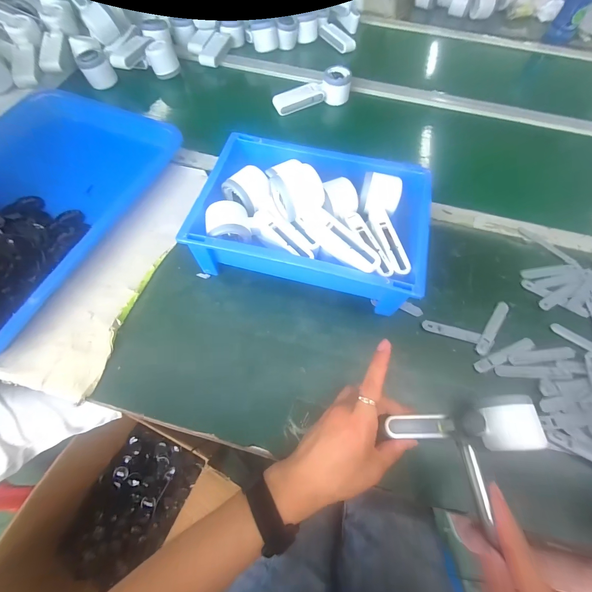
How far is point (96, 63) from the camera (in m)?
0.60
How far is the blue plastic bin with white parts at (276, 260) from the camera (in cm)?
42.4
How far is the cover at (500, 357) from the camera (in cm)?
39.3
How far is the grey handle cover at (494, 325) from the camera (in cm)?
41.1
